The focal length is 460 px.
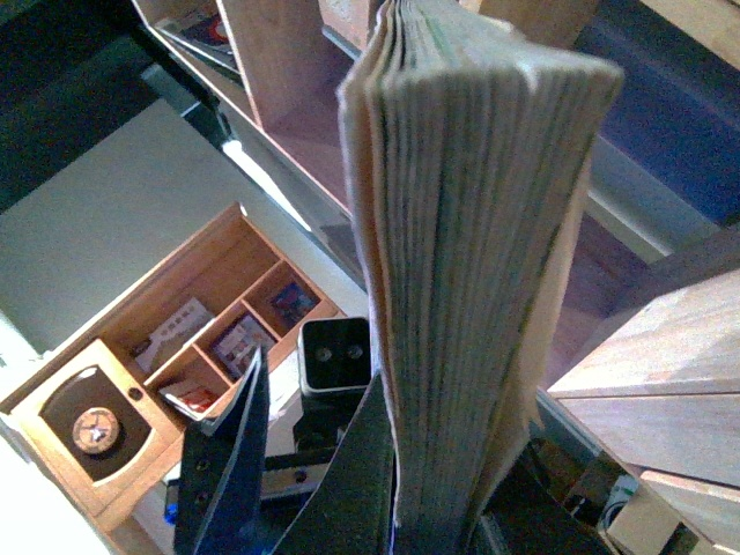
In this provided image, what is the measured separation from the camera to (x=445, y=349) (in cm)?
6.2

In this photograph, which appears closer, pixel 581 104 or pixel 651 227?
pixel 581 104

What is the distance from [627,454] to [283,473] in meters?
0.613

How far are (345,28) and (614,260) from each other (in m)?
0.561

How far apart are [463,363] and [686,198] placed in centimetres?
83.1

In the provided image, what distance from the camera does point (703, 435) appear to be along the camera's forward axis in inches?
17.96

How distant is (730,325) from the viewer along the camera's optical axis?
428 millimetres

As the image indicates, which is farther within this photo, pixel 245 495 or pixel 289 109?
pixel 289 109

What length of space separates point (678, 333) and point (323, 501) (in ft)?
1.809

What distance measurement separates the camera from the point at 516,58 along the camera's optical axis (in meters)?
0.055

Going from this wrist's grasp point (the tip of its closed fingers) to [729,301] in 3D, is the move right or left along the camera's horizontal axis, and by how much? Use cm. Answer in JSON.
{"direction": "right", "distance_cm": 35.9}

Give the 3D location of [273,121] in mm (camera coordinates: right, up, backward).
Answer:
(-173, 289, -824)

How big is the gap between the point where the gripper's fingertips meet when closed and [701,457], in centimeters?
55.0

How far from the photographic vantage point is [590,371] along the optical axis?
61.3cm

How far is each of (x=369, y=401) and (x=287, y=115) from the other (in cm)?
83.1

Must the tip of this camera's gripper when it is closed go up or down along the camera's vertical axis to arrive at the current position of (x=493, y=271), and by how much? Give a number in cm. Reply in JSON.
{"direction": "up", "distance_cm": 2.4}

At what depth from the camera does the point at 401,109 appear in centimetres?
5.2

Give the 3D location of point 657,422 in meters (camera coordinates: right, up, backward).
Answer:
(0.320, -0.156, -0.508)

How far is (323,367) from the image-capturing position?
0.247 m

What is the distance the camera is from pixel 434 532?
7.1 cm

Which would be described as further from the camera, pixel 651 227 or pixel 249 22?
pixel 651 227

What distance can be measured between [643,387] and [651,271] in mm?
341

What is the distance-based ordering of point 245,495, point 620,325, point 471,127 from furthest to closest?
point 620,325
point 245,495
point 471,127

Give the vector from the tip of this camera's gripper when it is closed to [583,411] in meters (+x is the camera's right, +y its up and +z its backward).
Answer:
(0.293, -0.158, -0.545)

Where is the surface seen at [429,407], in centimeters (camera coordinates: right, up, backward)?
(0.8, -1.7, -6.4)

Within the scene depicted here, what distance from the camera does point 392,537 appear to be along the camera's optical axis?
0.235 feet

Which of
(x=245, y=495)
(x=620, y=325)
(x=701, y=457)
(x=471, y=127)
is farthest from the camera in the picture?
(x=620, y=325)
